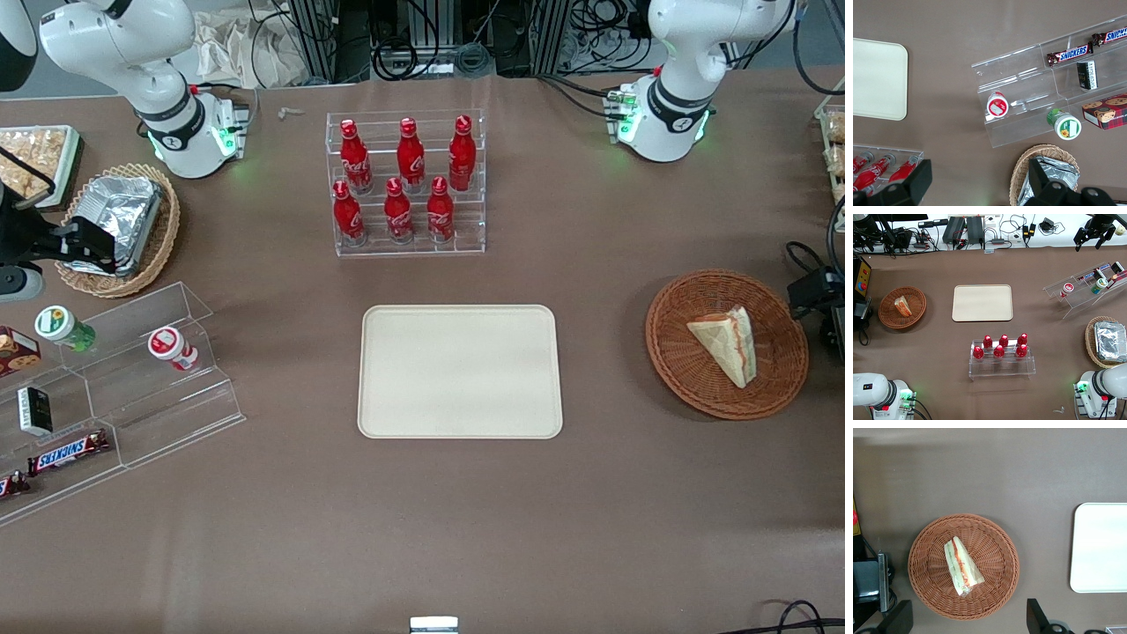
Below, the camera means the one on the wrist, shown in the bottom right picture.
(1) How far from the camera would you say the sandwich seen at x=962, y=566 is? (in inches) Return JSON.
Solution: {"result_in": 18.5}
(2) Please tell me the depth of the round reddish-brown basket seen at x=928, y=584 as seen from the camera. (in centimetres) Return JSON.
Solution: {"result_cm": 55.1}
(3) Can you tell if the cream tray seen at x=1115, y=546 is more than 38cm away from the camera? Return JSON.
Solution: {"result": true}
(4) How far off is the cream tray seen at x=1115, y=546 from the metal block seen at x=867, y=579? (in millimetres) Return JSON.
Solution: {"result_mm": 683}
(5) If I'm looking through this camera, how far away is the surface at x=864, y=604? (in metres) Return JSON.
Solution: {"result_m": 0.511}
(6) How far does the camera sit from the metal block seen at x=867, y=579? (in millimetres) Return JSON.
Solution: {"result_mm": 499}
